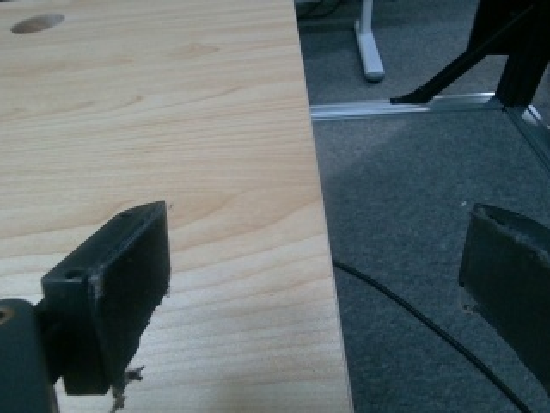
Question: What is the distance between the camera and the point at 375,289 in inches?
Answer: 33.5 inches.

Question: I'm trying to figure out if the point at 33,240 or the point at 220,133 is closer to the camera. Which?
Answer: The point at 33,240.

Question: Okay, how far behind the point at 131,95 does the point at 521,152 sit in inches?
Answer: 34.4 inches.

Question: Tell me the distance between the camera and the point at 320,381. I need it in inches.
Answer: 4.5 inches.

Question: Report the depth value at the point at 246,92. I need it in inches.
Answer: 9.4 inches.

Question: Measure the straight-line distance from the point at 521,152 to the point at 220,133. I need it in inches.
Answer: 47.5 inches.

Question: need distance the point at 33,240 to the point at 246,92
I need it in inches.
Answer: 5.7 inches.

